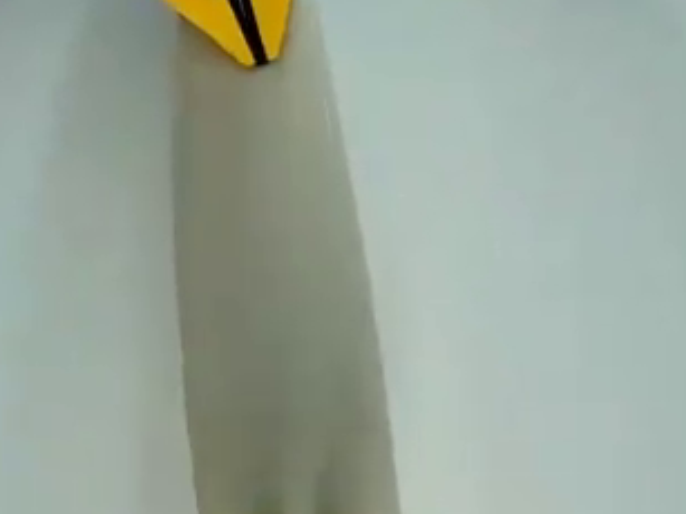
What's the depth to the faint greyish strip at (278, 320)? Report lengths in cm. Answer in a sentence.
Along the camera's viewing axis, the faint greyish strip at (278, 320) is 12.6 cm out.
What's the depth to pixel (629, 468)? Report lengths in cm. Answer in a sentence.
Relative to the camera, pixel (629, 468) sits at a depth of 14.5 cm.
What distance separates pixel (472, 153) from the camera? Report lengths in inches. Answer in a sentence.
The distance from the camera to pixel (472, 153) is 7.3 in.
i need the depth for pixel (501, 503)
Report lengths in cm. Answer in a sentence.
The camera sees pixel (501, 503) at a depth of 13.7 cm.
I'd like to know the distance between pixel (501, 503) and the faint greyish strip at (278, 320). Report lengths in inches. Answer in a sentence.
From pixel (501, 503) to the faint greyish strip at (278, 320) it is 3.9 in.
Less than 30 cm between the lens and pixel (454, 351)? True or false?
True.
